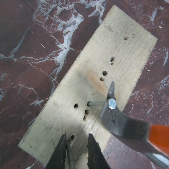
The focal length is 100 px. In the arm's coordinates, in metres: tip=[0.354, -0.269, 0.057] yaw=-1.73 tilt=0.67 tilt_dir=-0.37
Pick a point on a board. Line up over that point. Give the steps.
Board: at (110, 48)
Going straight down, the gripper lands at: (76, 135)
Gap right in the picture ~ 0.045 m
Gap up in the picture ~ 0.097 m
Picture right, in the arm's axes = (cos(yaw), sin(yaw)) = (cos(-1.73), sin(-1.73)) = (-0.159, -0.987)
Picture up, in the arm's axes = (-sin(yaw), cos(yaw)) = (0.987, -0.159)
Move = gap right * picture right + gap up * picture up = 0.045 * (-0.159, -0.987) + 0.097 * (0.987, -0.159) = (0.089, -0.060) m
Goal = tip + move = (0.354, -0.269) + (0.089, -0.060) = (0.443, -0.329) m
Length of the move = sqrt(0.089**2 + (-0.060)**2) = 0.107 m
Lined up before the move (within 0.02 m)? 0.107 >= 0.02, so no
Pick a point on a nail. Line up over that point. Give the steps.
Nail: at (97, 103)
Going straight down, the gripper lands at: (76, 135)
Gap right in the picture ~ 0.023 m
Gap up in the picture ~ 0.031 m
Picture right, in the arm's axes = (cos(yaw), sin(yaw)) = (cos(-1.73), sin(-1.73)) = (-0.159, -0.987)
Picture up, in the arm's axes = (-sin(yaw), cos(yaw)) = (0.987, -0.159)
Move = gap right * picture right + gap up * picture up = 0.023 * (-0.159, -0.987) + 0.031 * (0.987, -0.159) = (0.027, -0.028) m
Goal = tip + move = (0.354, -0.269) + (0.027, -0.028) = (0.381, -0.297) m
Length of the move = sqrt(0.027**2 + (-0.028)**2) = 0.039 m
Lined up before the move (within 0.02 m)? 0.039 >= 0.02, so no
